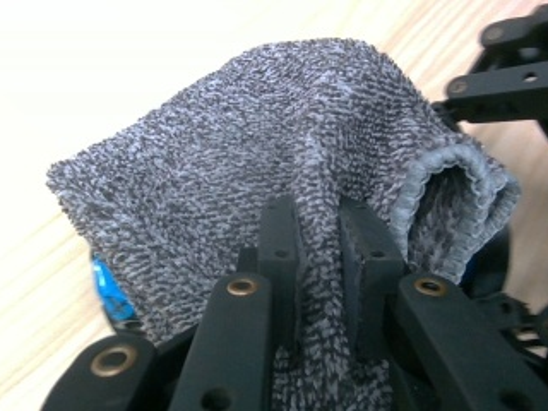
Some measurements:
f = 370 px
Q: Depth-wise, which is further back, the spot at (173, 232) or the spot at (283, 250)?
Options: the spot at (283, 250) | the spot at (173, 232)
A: the spot at (173, 232)
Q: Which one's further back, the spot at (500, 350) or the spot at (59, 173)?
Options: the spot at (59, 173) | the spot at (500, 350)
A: the spot at (59, 173)
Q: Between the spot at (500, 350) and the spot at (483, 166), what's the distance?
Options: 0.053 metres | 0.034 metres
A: 0.053 metres
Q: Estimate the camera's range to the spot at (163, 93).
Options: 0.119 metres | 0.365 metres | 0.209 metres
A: 0.209 metres
